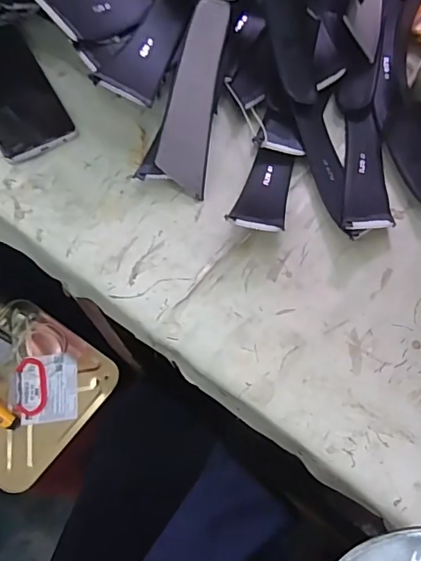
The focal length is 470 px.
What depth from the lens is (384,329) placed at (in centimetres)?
38.7

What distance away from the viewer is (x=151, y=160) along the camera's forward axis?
46.2 cm

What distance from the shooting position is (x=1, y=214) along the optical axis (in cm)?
47.4

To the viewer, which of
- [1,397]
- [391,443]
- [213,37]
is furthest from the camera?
[1,397]

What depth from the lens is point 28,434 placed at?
28.83 inches

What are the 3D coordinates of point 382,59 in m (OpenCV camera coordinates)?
(0.180, -0.225, 0.498)

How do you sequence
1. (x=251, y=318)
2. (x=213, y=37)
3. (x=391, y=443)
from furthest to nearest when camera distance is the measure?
(x=213, y=37) → (x=251, y=318) → (x=391, y=443)

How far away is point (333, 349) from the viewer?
0.38 m

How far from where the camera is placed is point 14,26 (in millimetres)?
579

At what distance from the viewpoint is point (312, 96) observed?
47.0cm

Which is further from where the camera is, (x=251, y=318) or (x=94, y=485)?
(x=94, y=485)

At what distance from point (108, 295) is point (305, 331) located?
176 mm

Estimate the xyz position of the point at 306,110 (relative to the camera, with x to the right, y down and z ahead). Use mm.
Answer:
(95, -162, 469)

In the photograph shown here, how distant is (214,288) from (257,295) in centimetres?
3.8

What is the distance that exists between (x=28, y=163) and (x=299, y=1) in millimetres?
299

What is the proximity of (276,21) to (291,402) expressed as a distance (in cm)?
35.0

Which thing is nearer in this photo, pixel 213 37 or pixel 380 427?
pixel 380 427

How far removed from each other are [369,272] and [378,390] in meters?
0.11

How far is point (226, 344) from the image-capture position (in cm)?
39.2

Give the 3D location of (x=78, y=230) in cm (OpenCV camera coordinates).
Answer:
(-11.8, -4.2, 45.7)

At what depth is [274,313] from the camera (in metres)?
0.40

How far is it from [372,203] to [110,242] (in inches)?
9.57

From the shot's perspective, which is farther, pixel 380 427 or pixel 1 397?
pixel 1 397
